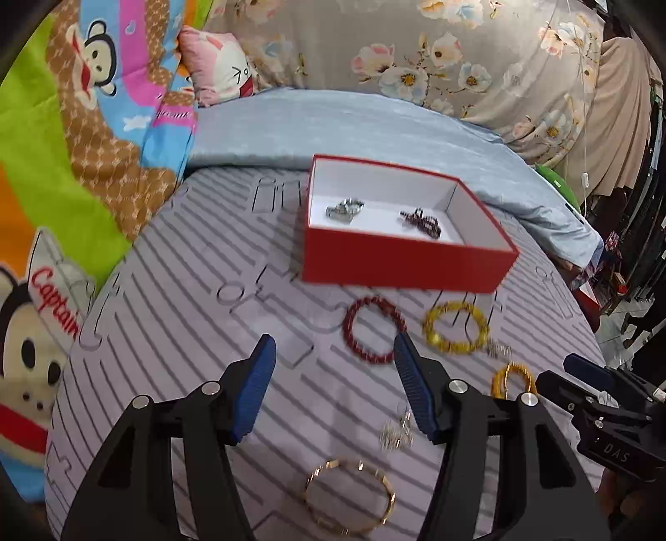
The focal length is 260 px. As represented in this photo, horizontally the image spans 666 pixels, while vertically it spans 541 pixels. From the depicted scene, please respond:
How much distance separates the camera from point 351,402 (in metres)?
0.171

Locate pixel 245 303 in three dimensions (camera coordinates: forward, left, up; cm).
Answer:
(21.9, 7.8, -3.0)

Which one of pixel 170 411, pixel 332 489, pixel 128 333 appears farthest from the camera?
pixel 128 333

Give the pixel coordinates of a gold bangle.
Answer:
(350, 497)

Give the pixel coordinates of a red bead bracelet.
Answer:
[375,330]

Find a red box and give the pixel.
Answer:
(406, 258)

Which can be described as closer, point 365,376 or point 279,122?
point 365,376

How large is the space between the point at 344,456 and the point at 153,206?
409mm

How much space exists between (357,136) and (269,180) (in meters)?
0.259

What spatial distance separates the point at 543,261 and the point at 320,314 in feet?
1.360

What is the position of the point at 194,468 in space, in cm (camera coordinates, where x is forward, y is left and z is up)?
(4.1, 3.3, -4.8)

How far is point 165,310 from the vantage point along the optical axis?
19.6 cm

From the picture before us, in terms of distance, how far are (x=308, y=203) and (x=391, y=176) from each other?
17.9 cm

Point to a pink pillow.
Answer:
(221, 71)

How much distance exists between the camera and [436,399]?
0.070 meters

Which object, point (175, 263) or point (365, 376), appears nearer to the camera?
point (365, 376)

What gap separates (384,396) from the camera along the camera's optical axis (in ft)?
0.581

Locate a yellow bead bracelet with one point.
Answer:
(456,328)

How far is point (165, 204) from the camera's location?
1.028ft

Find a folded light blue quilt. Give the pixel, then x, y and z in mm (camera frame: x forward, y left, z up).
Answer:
(354, 121), at (630, -59, 418)

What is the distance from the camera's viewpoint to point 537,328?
0.773ft

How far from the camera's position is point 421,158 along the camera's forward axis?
0.481m

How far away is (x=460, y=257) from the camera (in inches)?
8.76
